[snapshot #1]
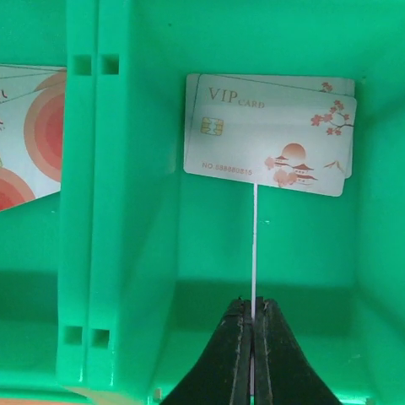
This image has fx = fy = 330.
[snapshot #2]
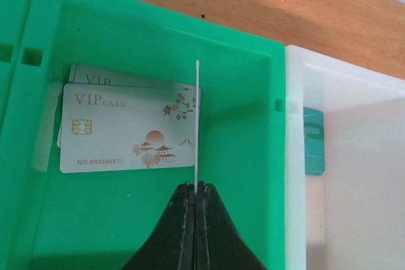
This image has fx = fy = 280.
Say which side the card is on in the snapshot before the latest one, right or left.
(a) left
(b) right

(b) right

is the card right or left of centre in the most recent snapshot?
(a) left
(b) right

(a) left

